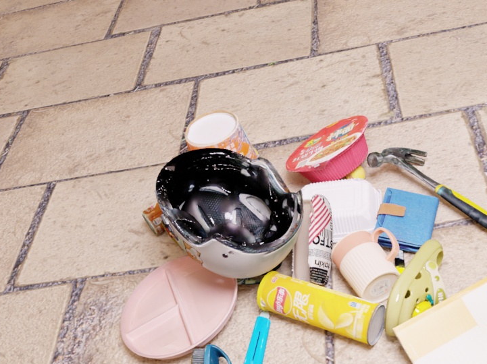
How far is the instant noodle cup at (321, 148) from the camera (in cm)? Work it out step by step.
Edges: (288, 171), (367, 118)
True size across the line of sight ~ 19.3 cm
Size in pixels = sqrt((367 - 288)**2 + (171 - 118)**2) = 95 px
Focal length ~ 620 px
Depth = focal length * true size / size in pixels = 620 * 19.3 / 95 = 126.0 cm
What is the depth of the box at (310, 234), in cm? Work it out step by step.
Edges: (320, 194), (309, 281)
True size across the line of sight ~ 15.8 cm
Size in pixels = sqrt((320 - 309)**2 + (281 - 194)**2) = 88 px
Depth = focal length * true size / size in pixels = 620 * 15.8 / 88 = 111.3 cm
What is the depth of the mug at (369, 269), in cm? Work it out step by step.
Edges: (377, 228), (376, 302)
True size across the line of sight ~ 12.8 cm
Size in pixels = sqrt((377 - 376)**2 + (302 - 228)**2) = 74 px
Depth = focal length * true size / size in pixels = 620 * 12.8 / 74 = 107.2 cm
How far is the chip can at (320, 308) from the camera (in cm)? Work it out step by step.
Edges: (258, 288), (384, 327)
True size across the line of sight ~ 22.2 cm
Size in pixels = sqrt((384 - 258)**2 + (327 - 288)**2) = 132 px
Depth = focal length * true size / size in pixels = 620 * 22.2 / 132 = 104.3 cm
